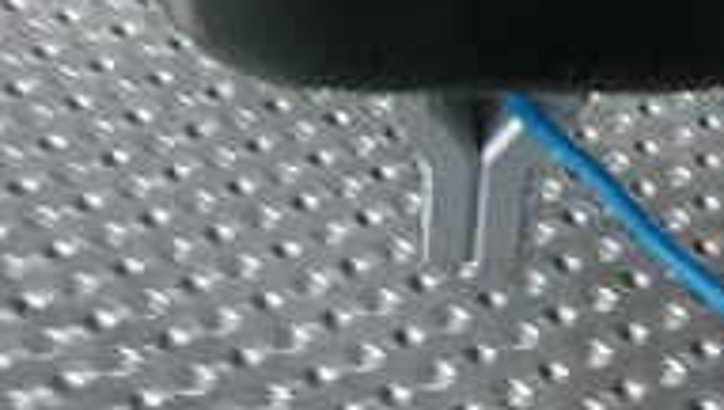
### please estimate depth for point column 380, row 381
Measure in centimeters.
30.4

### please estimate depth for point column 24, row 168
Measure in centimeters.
34.5

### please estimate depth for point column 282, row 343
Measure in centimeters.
31.3

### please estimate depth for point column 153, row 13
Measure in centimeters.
40.5

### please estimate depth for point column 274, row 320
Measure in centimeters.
31.5

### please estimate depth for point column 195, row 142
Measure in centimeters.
36.0

